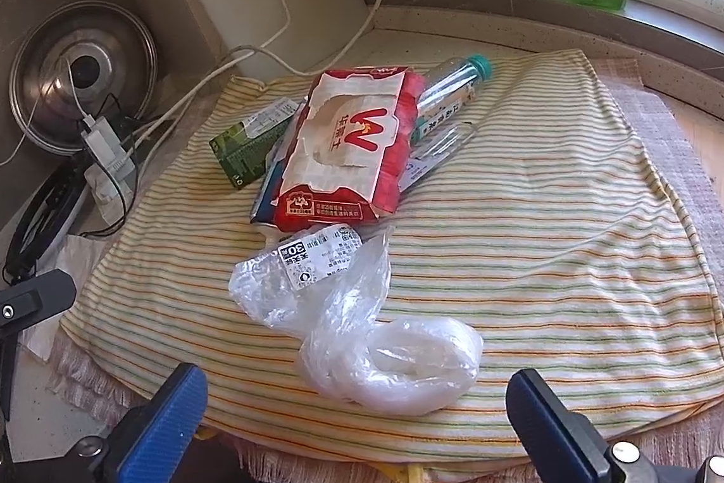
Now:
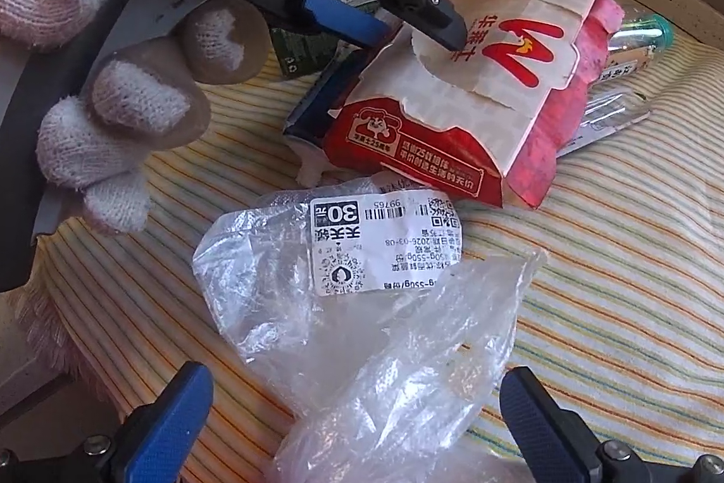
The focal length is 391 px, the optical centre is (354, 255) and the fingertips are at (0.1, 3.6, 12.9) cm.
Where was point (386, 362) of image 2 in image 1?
[335, 294]
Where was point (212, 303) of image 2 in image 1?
[245, 306]
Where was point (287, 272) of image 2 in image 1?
[277, 285]
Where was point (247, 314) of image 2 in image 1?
[263, 307]
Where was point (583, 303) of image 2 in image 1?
[444, 255]
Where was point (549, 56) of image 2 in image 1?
[381, 129]
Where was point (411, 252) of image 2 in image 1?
[336, 256]
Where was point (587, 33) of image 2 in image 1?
[401, 104]
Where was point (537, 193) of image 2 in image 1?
[392, 204]
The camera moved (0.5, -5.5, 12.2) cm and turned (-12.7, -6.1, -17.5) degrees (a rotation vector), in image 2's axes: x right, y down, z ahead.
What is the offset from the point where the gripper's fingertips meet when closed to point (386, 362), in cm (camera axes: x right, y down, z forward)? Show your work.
Match in image 1: (335, 294)
Lens distortion: small
With the camera's turn undone = (335, 294) rotated by (12.7, 6.1, 17.5) degrees = (379, 207)
Disparity in y = 207 - 362 = -155 px
Pixels from centre = 207 - 255 = -48 px
Depth = (focal length * move down - pixels from centre * move ahead) / disparity = (391 * (-5.5) - (-48) * 12.2) / (-155) = (-2150.5 - (-585.6)) / (-155) = -1564.9 / (-155) = 10.1 cm
Right of the camera ~ 0.9 cm
Down from the camera ~ 2.9 cm
From the fingertips = (right, down, depth) - fingertips = (0.9, 2.9, 10.1) - (0.1, 3.6, 12.9) = (0.8, -0.7, -2.8) cm
Would closing now pinch that exact spot? maybe
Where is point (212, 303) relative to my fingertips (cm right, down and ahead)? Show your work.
Match in image 1: (245, 306)
Lens distortion: small
With the camera's turn undone = (245, 306) rotated by (12.7, 6.1, 17.5) degrees = (291, 192)
Disparity in y = 192 - 303 = -111 px
Pixels from centre = 192 - 255 = -63 px
Depth = (focal length * move down - pixels from centre * move ahead) / disparity = (391 * (-5.5) - (-63) * 12.2) / (-111) = (-2150.5 - (-768.6)) / (-111) = -1381.9 / (-111) = 12.4 cm
Right of the camera ~ -4.7 cm
Down from the camera ~ 1.6 cm
From the fingertips = (right, down, depth) - fingertips = (-4.7, 1.6, 12.4) - (0.1, 3.6, 12.9) = (-4.8, -2.0, -0.5) cm
Would closing now pinch that exact spot? no
